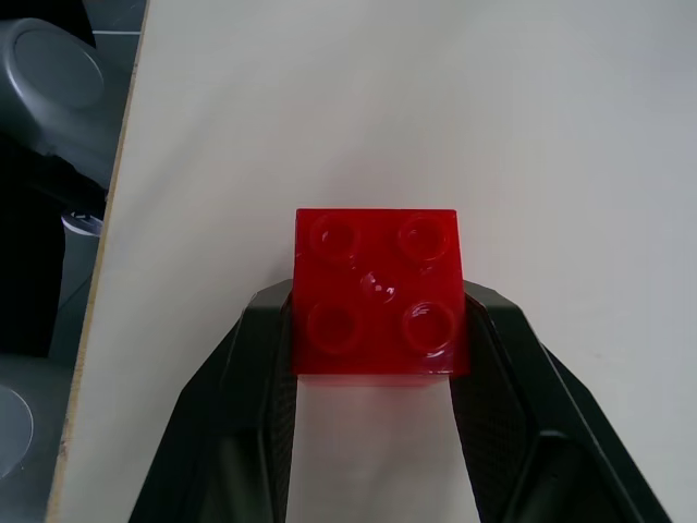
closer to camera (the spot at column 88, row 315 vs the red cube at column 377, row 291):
the red cube at column 377, row 291
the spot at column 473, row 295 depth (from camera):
3.3 inches
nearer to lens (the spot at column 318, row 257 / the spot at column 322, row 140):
the spot at column 318, row 257
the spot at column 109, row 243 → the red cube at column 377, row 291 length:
3.4 inches
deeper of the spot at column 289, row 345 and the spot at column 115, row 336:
the spot at column 115, row 336
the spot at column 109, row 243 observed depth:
4.8 inches
